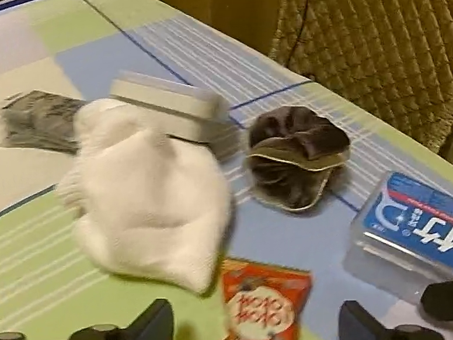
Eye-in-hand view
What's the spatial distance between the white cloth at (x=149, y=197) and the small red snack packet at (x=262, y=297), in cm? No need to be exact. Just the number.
7
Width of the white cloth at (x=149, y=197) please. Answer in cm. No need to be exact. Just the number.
8
